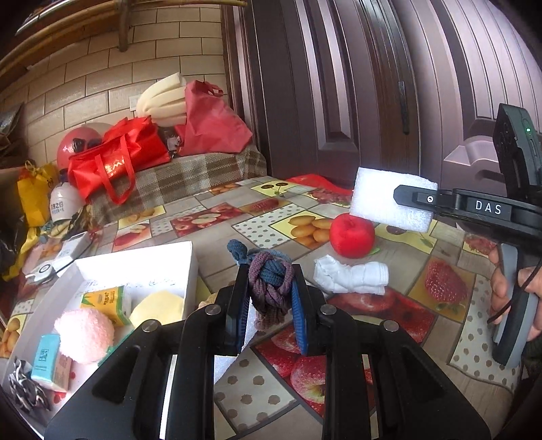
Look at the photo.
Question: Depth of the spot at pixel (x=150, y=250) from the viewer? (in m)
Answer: roughly 0.274 m

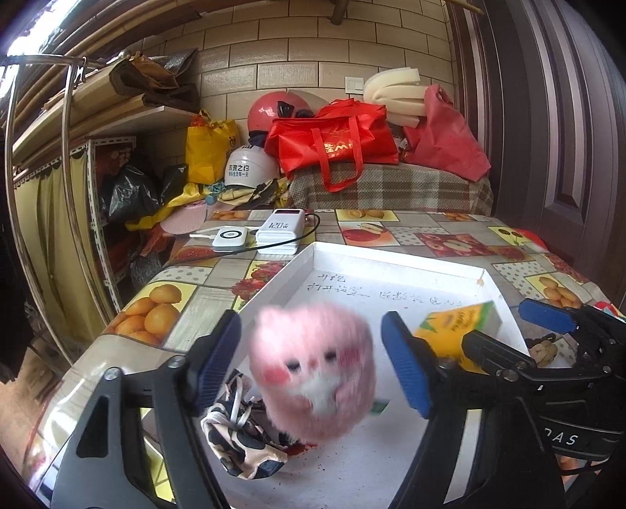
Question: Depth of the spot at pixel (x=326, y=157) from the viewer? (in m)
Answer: roughly 0.659 m

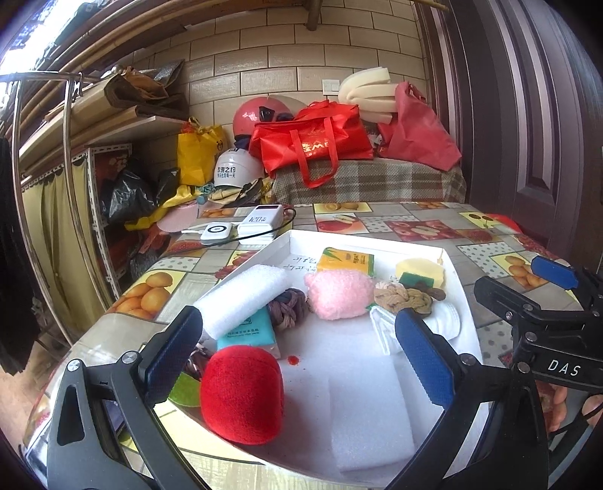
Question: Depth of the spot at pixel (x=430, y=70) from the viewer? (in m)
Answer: roughly 0.741 m

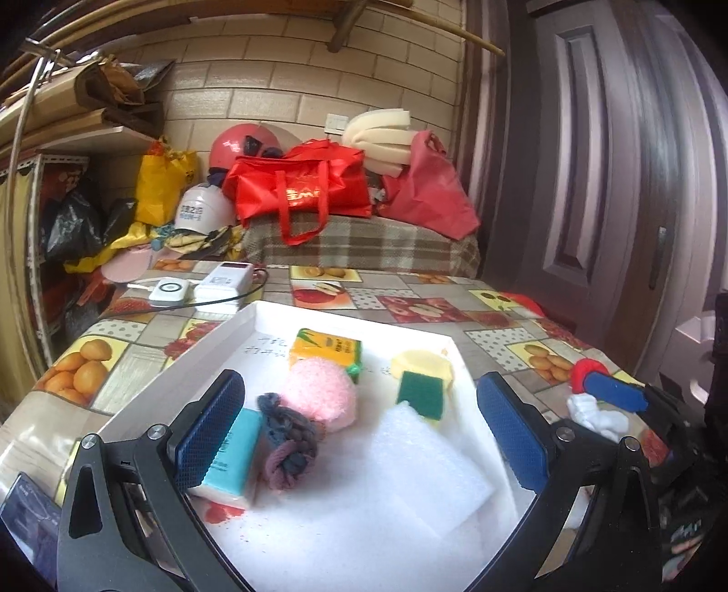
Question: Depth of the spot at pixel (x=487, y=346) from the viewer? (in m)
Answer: roughly 0.405 m

